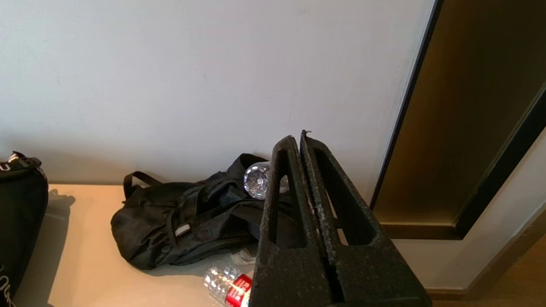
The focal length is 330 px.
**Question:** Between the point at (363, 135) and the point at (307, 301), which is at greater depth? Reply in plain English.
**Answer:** The farther one is the point at (363, 135).

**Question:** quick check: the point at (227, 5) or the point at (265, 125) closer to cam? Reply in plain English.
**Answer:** the point at (227, 5)

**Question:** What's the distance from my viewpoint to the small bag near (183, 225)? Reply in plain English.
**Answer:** Depth: 65.1 centimeters.

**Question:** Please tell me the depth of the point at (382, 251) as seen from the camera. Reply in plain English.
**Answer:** Somewhere near 8.1 centimeters.

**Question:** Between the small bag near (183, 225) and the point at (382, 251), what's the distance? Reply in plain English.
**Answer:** ~62.0 centimeters

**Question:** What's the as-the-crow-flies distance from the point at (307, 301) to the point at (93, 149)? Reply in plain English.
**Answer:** Just about 84.3 centimeters.

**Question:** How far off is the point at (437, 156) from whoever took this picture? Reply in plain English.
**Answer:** Roughly 80.6 centimeters from the viewpoint.

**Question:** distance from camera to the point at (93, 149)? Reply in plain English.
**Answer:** I'd estimate 78.0 centimeters.

